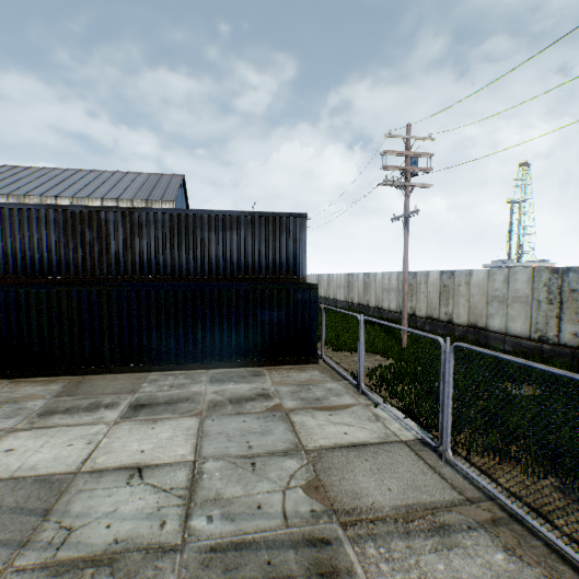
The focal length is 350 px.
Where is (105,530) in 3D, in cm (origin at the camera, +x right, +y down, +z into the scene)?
(-236, 311, 437)

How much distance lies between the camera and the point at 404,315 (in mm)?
15553

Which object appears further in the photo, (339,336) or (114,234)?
(339,336)

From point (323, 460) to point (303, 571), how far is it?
2407 millimetres

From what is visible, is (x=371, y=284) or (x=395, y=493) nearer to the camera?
(x=395, y=493)

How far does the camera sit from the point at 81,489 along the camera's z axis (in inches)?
206

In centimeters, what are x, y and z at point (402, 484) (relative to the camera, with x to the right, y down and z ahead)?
(178, 307, 538)

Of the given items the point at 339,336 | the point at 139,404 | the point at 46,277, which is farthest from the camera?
the point at 339,336

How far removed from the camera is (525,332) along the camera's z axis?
14.4 metres

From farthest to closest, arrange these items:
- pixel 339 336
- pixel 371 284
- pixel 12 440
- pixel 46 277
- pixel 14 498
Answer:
pixel 371 284 → pixel 339 336 → pixel 46 277 → pixel 12 440 → pixel 14 498

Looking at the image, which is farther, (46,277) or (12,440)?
(46,277)

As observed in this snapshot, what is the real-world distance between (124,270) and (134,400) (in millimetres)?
6535

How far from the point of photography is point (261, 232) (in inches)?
589

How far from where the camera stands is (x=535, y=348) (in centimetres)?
1390

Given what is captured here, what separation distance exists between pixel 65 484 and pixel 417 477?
5.61 m

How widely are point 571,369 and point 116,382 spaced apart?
14.4m

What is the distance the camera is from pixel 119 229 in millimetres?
13884

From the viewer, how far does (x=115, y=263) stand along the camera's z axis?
13.9 m

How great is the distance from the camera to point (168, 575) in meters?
3.69

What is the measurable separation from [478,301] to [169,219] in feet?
48.5

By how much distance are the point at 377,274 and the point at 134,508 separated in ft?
84.0

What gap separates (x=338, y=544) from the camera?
4.14 meters

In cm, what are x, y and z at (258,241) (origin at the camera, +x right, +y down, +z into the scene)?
(-129, -200, 1495)
